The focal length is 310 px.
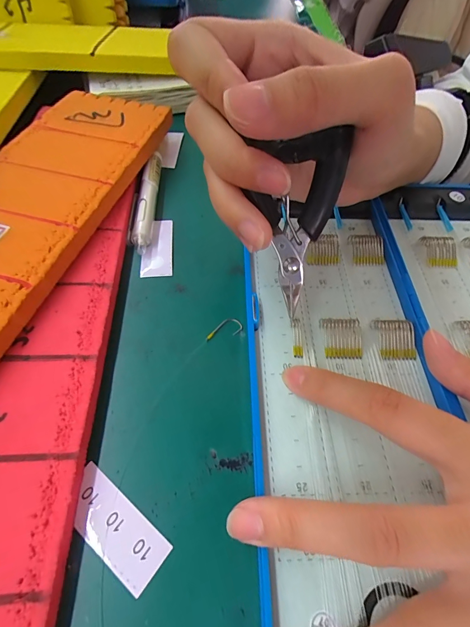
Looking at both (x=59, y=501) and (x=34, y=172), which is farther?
(x=34, y=172)

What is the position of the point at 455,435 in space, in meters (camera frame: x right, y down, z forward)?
(0.074, 0.041, 0.105)

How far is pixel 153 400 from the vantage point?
0.14 metres

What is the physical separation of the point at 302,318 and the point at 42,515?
5.34 inches

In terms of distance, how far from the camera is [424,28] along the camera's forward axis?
616 millimetres

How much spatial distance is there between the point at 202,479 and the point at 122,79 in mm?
305

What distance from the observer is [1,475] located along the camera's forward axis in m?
0.11

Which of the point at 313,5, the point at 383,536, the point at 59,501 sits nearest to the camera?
the point at 383,536

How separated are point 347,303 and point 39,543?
0.17m

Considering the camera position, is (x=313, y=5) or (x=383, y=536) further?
(x=313, y=5)

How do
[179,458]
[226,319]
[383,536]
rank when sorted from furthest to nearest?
[226,319] > [179,458] > [383,536]

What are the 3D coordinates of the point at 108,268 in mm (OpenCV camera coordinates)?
(-68, -24, 168)

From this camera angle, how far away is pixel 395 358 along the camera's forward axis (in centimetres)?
15.5

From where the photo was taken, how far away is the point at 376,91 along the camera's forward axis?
10.4 cm

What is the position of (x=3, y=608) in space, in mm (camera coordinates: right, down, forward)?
(-70, 90, 96)

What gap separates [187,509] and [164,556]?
0.02m

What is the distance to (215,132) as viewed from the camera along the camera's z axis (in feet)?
0.39

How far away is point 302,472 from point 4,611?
106mm

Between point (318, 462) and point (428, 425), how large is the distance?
45mm

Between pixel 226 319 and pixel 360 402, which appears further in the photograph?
pixel 226 319

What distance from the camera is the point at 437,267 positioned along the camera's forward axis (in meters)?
0.19

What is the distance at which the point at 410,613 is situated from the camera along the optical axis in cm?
9.4

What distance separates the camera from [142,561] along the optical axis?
0.368 ft
